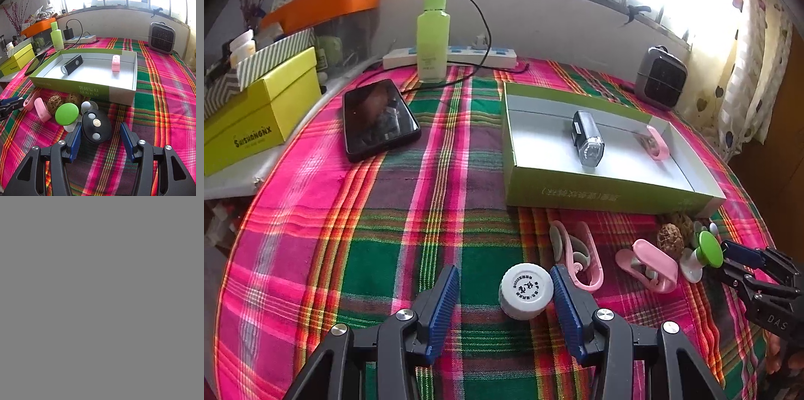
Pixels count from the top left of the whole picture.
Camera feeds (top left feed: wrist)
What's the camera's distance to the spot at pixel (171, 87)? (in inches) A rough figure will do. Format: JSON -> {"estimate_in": 6}
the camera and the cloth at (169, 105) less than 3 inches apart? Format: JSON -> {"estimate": false}
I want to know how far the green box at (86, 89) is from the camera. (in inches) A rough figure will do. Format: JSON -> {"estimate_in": 6}
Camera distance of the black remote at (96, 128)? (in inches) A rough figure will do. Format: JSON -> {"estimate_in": 4}
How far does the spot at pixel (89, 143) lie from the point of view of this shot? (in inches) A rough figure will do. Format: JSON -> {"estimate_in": 4}
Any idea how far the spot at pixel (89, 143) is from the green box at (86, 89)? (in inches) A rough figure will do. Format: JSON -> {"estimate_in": 3}
